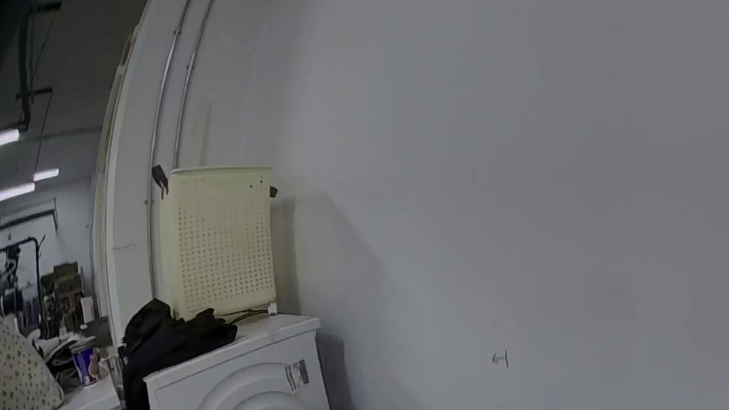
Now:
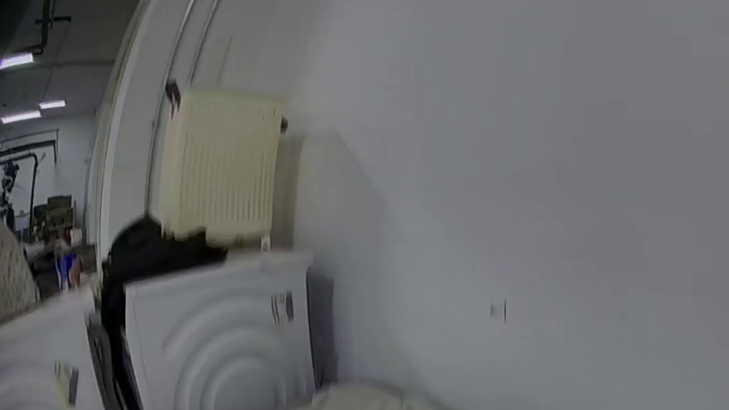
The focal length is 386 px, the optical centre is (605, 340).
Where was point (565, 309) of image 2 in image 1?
[562, 354]
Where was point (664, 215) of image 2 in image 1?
[645, 254]
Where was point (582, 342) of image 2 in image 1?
[583, 383]
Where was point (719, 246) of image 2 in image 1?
[703, 278]
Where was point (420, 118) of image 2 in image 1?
[401, 180]
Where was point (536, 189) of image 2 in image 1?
[519, 241]
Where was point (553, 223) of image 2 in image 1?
[541, 273]
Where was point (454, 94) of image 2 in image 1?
[429, 153]
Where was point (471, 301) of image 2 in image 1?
[474, 353]
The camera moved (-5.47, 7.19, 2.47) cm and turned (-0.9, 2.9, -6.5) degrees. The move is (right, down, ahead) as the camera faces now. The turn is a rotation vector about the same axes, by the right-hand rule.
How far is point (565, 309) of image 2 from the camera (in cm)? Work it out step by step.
In image 1: (562, 354)
Lens distortion: small
Without the rotation = (562, 354) rotated by (0.9, -2.9, 6.5) degrees = (541, 342)
Parallax in y = 342 − 309 = 33 px
Pixels from centre = 342 − 340 = 2 px
Depth = (focal length × move down − pixels from centre × move ahead) ÷ parallax = (386 × 7.19 − 2 × 2.47) ÷ 33 = (2775.34 − 4.94) ÷ 33 = 2770.4 ÷ 33 = 84.0 cm
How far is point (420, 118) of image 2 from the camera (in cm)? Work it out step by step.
In image 1: (401, 180)
Lens distortion: too large to triangulate
Estimated depth ≈ 81.3 cm
